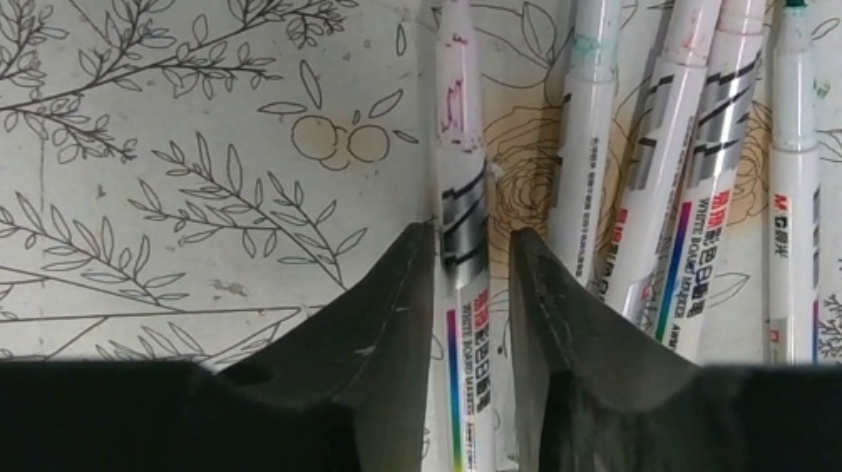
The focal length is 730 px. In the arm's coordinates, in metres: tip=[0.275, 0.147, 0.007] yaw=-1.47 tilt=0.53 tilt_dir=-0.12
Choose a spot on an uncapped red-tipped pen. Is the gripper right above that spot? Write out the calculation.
Uncapped red-tipped pen: at (457, 131)
Spot straight below the gripper: (471, 244)
Gap right in the image ≈ -0.003 m
Gap up in the image ≈ 0.024 m
Image right, in the arm's axes = (cos(yaw), sin(yaw)) = (cos(-1.47), sin(-1.47)) = (0.101, -0.995)
Image up, in the arm's axes = (-sin(yaw), cos(yaw)) = (0.995, 0.101)
Move = gap right × image right + gap up × image up = -0.003 × (0.101, -0.995) + 0.024 × (0.995, 0.101) = (0.024, 0.005) m
Target = tip + move = (0.275, 0.147) + (0.024, 0.005) = (0.299, 0.152) m
Length of the move = √(0.024² + 0.005²) = 0.025 m
Lined up (within 0.02 m)? 0.025 ≥ 0.02, so no
